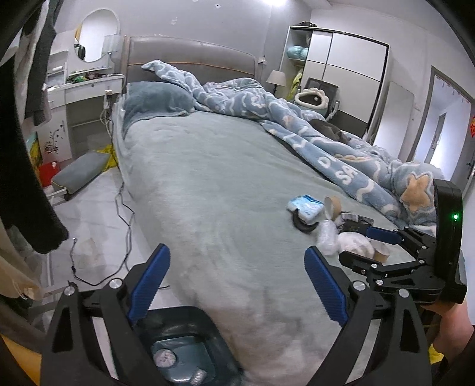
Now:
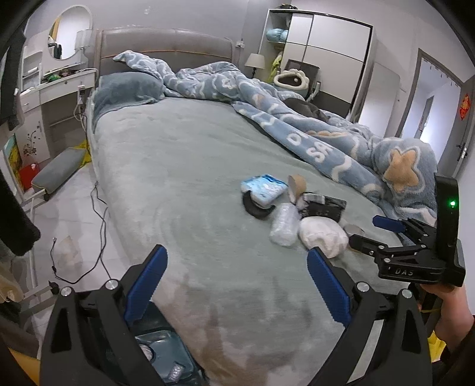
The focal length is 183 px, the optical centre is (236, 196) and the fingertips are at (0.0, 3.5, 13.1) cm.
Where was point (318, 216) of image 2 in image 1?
[351, 231]
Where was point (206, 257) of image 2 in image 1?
[266, 264]
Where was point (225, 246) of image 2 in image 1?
[282, 255]
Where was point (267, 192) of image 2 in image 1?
[310, 211]
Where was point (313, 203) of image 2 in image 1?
[348, 220]
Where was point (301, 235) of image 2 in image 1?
[339, 247]
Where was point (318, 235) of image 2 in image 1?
[353, 246]
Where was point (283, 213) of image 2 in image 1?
[326, 228]
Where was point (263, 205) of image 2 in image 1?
[307, 221]
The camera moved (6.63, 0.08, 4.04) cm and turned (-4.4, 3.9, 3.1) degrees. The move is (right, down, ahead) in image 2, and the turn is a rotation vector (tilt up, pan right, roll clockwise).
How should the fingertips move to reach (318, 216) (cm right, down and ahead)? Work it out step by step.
Match in image 1: (351, 231)
Lens distortion: too large to triangulate
Depth by eye: about 25.6 cm
Right of the camera: about 12.5 cm
Down from the camera: about 2.9 cm
Offset = (right, down, depth) - fingertips = (12.5, 2.9, 25.6) - (0.0, 3.5, 13.1) = (12.5, -0.6, 12.5) cm
Would the fingertips close on that exact spot? no
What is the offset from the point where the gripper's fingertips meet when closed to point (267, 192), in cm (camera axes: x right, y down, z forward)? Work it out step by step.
Match in image 1: (310, 211)
Lens distortion: too large to triangulate
Depth by eye: about 29.3 cm
Right of the camera = (x - centre x) * depth / focal length = (267 - 236) * 29.3 / 183 = 5.0 cm
Down from the camera = (y - centre y) * depth / focal length = (192 - 196) * 29.3 / 183 = -0.6 cm
Offset = (right, down, depth) - fingertips = (5.0, -0.6, 29.3) - (0.0, 3.5, 13.1) = (5.0, -4.1, 16.2) cm
Would the fingertips close on that exact spot? no
